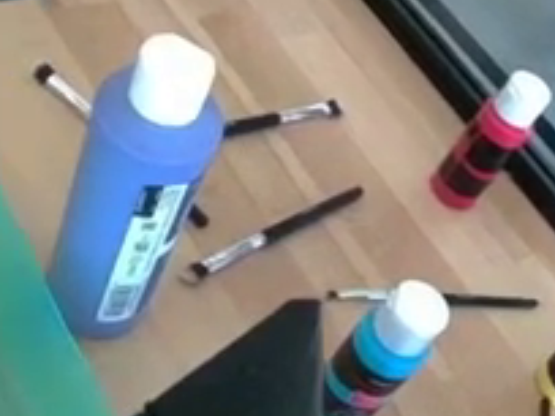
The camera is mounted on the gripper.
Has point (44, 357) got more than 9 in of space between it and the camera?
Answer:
Yes.
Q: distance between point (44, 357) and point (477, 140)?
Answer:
11.1 in.
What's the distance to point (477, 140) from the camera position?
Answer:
20.7 in.
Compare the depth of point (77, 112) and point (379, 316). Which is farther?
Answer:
Point (77, 112).
